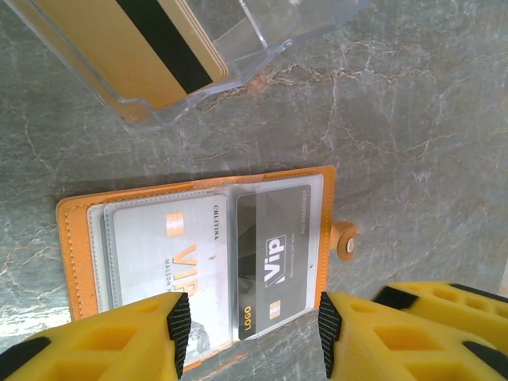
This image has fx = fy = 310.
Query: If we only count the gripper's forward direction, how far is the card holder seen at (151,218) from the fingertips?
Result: approx. 5.0 cm
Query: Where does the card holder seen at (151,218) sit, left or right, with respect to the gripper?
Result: left
